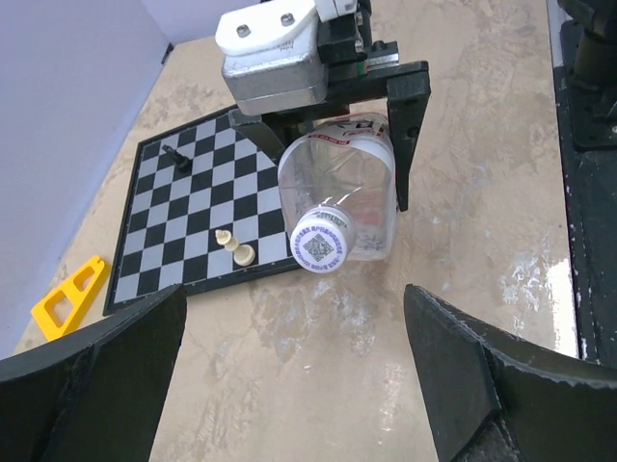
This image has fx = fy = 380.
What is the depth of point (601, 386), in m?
0.052
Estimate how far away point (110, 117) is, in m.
0.720
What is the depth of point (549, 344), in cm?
31.9
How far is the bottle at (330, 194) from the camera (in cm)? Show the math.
Actual size: about 7.0 cm
Endpoints: (280, 203), (395, 184)
Size in the image = sqrt((395 - 280)^2 + (203 - 184)^2) = 117 px
Depth = focal length * actual size / size in the image = 380 * 7.0 / 117 = 22.7 cm
